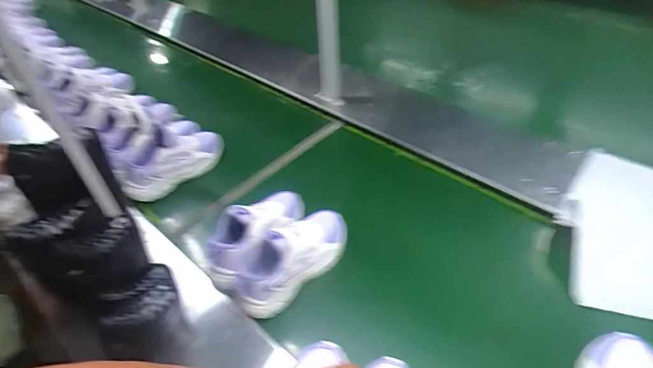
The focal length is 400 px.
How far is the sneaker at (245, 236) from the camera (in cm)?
79.1
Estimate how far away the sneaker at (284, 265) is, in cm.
74.4
